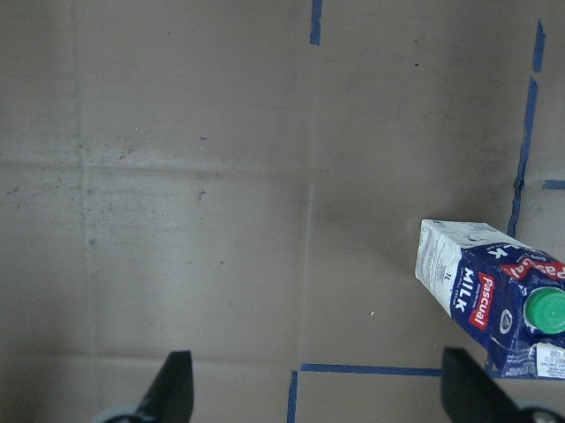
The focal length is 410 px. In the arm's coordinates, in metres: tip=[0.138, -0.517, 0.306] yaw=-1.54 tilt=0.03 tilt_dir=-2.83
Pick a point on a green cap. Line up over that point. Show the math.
Green cap: at (544, 307)
Where the gripper would land: (295, 228)
Gap right in the picture: about 0.166 m
Gap up in the picture: about -0.027 m
Picture right, in the arm's axes = (cos(yaw), sin(yaw)) = (cos(-1.54), sin(-1.54)) = (0.031, -1.000)
Picture up, in the arm's axes = (-sin(yaw), cos(yaw)) = (1.000, 0.031)
Move = gap right * picture right + gap up * picture up = 0.166 * (0.031, -1.000) + (-0.027) * (1.000, 0.031) = (-0.022, -0.167) m
Goal = tip + move = (0.138, -0.517) + (-0.022, -0.167) = (0.116, -0.684) m
Distance to move = sqrt((-0.022)^2 + (-0.167)^2) = 0.168 m
Lined up to begin with (within 0.02 m)? 0.168 >= 0.02, so no
